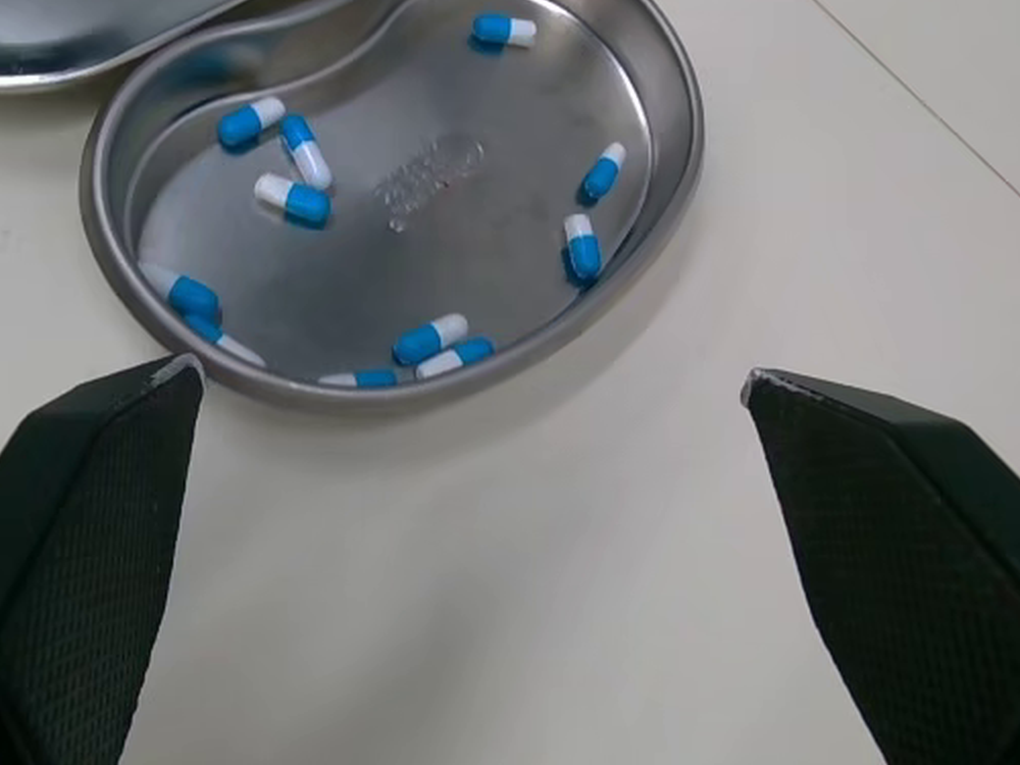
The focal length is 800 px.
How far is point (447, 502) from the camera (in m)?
0.19
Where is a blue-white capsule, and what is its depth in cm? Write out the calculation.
Location: (239, 129)
Opposite edges: (218, 139), (283, 103)
Size in the image = sqrt((283 - 218)^2 + (139 - 103)^2) = 74 px
Actual size: about 2.1 cm
Distance from the camera = focal length * actual size / size in the image = 800 * 2.1 / 74 = 22.7 cm
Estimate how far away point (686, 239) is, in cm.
23.7
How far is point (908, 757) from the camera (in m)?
0.07
